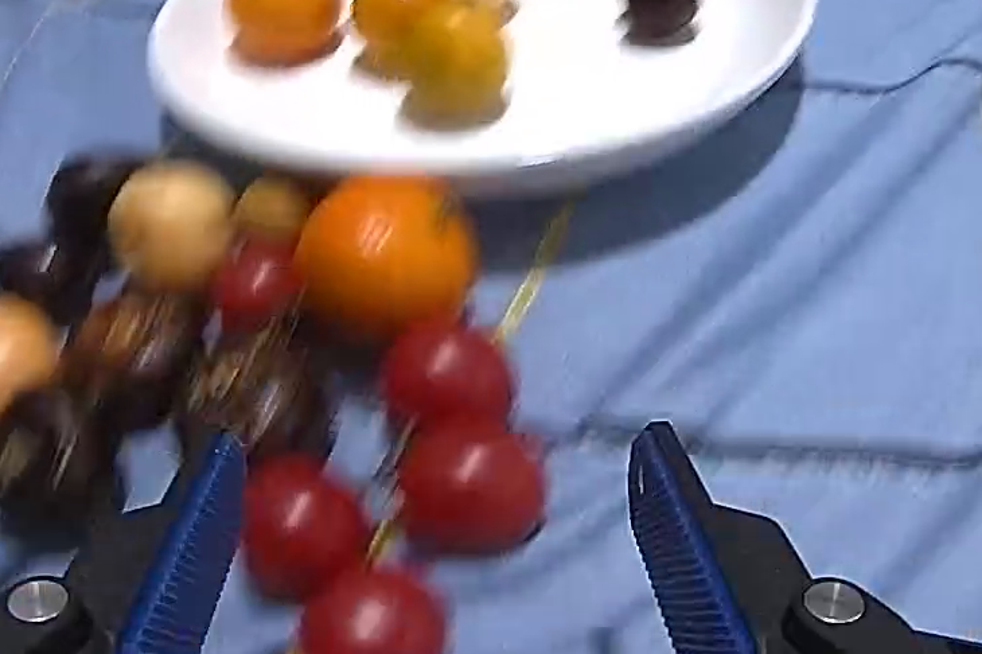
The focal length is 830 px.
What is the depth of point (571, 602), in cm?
15.9
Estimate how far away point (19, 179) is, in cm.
29.9
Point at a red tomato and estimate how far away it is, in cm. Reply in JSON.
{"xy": [371, 634], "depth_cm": 13.8}
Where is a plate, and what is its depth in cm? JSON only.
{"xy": [596, 106], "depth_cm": 27.7}
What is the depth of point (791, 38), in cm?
24.1
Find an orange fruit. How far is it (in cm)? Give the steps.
Position in the image: (386, 252)
Edge pixels: (296, 257), (478, 257)
Size in pixels = 478 - 296 = 182 px
Actual size ≈ 4.5 cm
Distance = focal length * actual size / size in pixels = 830 * 4.5 / 182 = 20.5 cm
